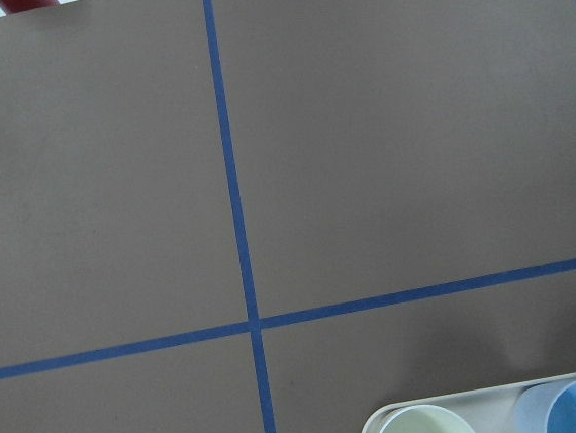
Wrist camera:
Please tell me the depth of the spot at (241, 196) as seen from the camera. Answer in cm. -> 46.9 centimeters
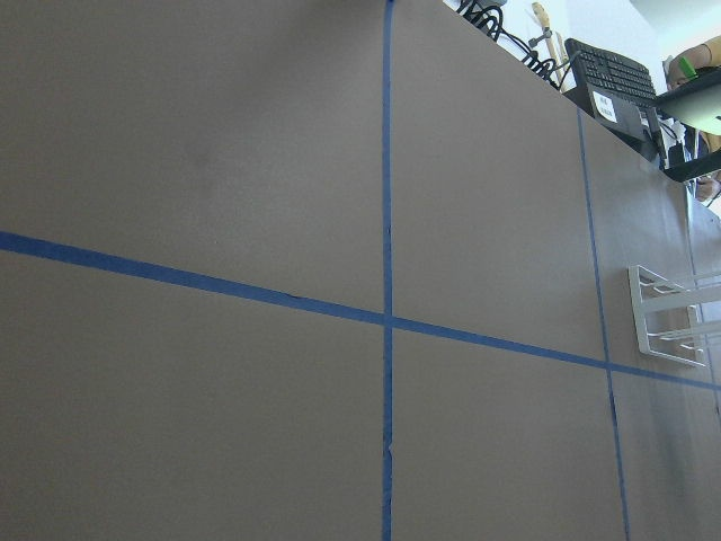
Please tell me the depth of the spot at (684, 92) as seen from the camera. Answer in cm. -> 96.5 centimeters
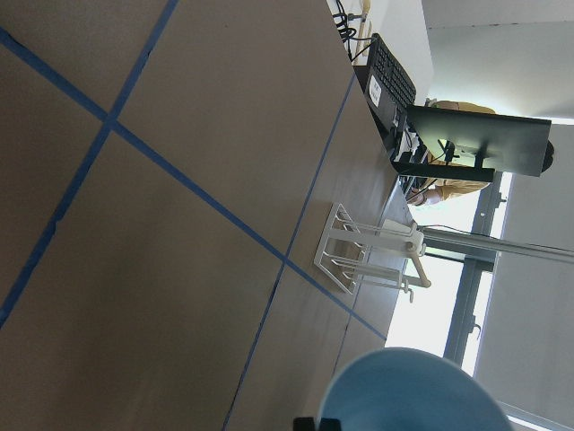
Please tell me the depth of the spot at (306, 240) as seen from the camera. Answer in cm. -> 76.5 centimeters
